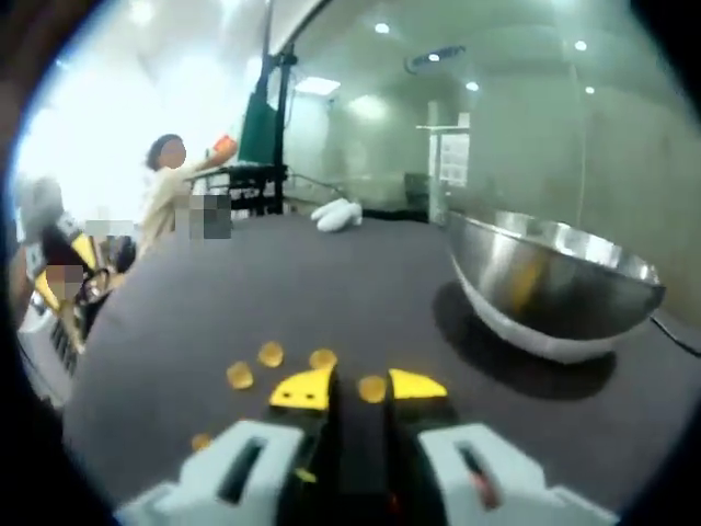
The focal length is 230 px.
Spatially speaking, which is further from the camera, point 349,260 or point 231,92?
point 231,92

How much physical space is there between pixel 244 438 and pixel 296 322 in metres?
0.130

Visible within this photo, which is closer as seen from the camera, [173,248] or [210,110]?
[173,248]

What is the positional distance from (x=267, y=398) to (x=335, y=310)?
10.3 centimetres

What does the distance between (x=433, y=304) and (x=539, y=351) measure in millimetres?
119

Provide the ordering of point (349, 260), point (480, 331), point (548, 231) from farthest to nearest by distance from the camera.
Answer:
point (349, 260) → point (548, 231) → point (480, 331)

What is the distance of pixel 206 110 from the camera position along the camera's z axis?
7.729 feet

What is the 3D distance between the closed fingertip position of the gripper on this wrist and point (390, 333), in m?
0.044

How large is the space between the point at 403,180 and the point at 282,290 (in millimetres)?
613

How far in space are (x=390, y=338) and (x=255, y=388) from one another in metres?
0.101

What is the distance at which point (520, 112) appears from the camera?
0.333 meters

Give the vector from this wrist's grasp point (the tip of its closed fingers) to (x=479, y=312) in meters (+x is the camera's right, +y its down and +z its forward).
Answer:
(0.073, -0.022, 0.020)

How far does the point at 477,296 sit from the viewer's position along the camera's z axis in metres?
0.134

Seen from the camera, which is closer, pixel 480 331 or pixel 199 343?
pixel 199 343

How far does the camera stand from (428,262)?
32.5 cm

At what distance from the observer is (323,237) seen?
17.08 inches

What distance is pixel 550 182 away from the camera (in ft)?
1.096

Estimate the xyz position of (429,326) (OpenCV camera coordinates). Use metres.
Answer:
(0.057, 0.049, 0.180)

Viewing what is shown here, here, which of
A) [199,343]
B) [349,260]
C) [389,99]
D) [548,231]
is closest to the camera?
[199,343]

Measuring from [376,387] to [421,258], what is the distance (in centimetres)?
25.3

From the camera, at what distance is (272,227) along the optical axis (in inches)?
20.47

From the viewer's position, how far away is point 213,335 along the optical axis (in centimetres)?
14.7

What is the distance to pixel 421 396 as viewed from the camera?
7.8cm

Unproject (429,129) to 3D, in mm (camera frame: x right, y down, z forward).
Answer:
(200, -397, 565)

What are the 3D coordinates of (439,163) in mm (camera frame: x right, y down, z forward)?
(221, -288, 577)

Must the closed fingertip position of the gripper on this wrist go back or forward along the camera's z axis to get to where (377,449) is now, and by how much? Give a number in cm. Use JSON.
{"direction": "back", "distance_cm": 4.6}

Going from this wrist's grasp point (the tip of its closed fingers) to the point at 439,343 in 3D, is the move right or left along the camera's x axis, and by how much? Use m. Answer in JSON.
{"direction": "right", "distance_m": 0.047}
